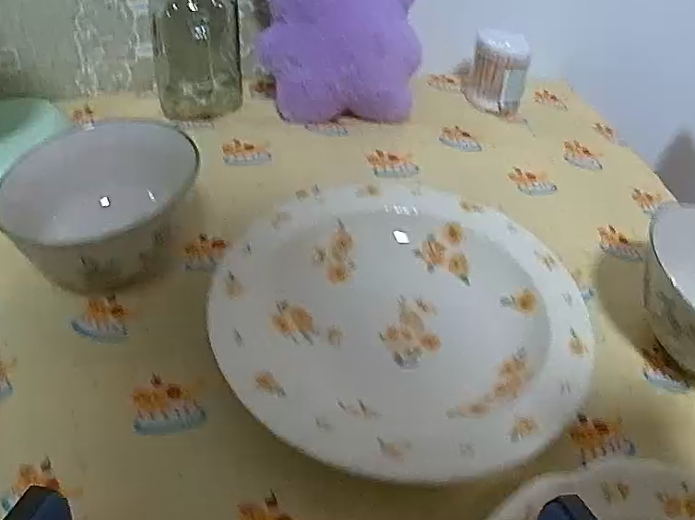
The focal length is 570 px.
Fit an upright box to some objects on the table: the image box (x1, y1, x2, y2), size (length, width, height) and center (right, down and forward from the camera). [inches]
- white floral plate: [207, 185, 594, 484], [7.8, 7.6, 1.3], [1.3, 1.4, 11.9] in

